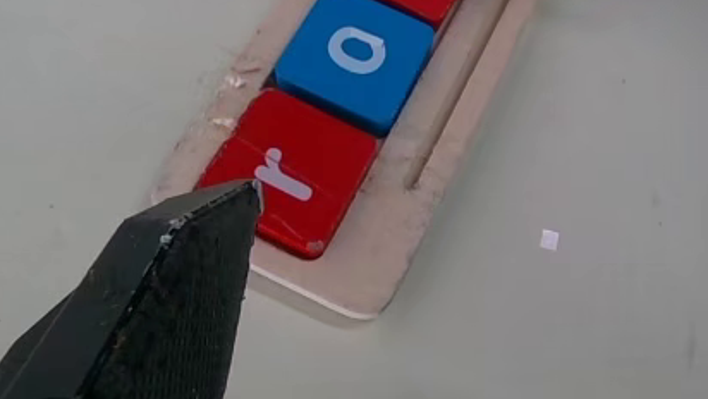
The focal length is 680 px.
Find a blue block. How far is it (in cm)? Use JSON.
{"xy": [354, 57], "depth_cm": 16.8}
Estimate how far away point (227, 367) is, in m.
0.088
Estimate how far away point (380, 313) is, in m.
0.153
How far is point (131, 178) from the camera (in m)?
0.154
